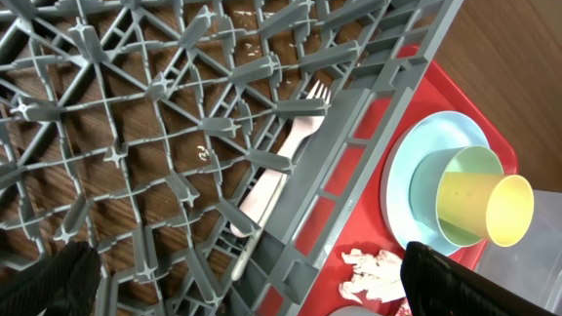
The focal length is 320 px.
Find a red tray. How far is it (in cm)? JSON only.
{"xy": [439, 96], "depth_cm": 39.7}
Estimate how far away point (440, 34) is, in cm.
26.0
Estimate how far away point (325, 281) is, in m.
0.358
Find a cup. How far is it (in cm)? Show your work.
Location: (485, 199)
Opposite edges: (483, 237), (487, 174)
Span in the image = √((487 − 483)² + (237 − 174)²) = 63 px
True span ≈ 6.5 cm
Distance from the camera = focal length × true span ÷ span in the image = 320 × 6.5 ÷ 63 = 33.0 cm
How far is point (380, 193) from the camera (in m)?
0.376
